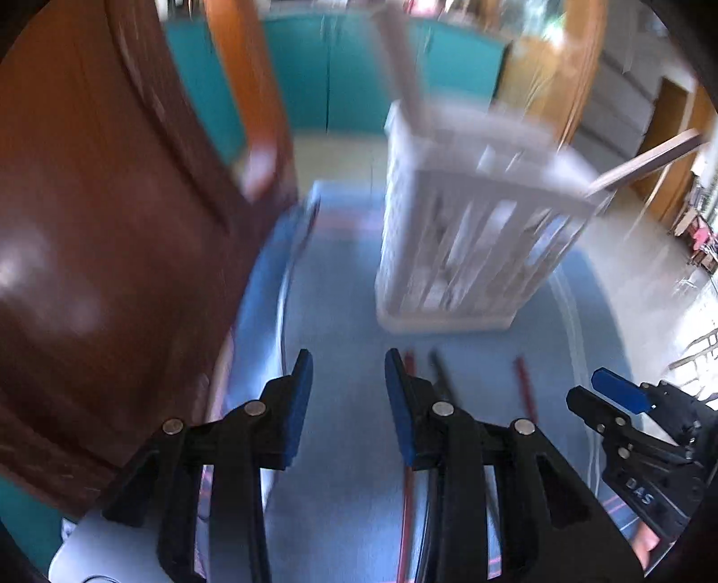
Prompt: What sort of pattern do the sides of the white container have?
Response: Upright slats with open slots

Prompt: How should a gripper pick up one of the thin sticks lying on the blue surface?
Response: Close the jaws gently across its narrow width, near the middle, and lift it straight up.

Prompt: What's the 3D distance the blue mat at [341, 323] to point [332, 375]? (in m)
Response: 0.048

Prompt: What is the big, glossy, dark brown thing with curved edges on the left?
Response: It looks like the back of a polished wooden chair.

Prompt: For this image, determine the depth of point [332, 375]. (in m)
Response: 0.214

Prompt: distance camera the blue mat at [341, 323]
(in m)
Response: 0.241

Prompt: What depth would a depth sensor at the camera report for point [320, 429]? (in m)
Response: 0.188

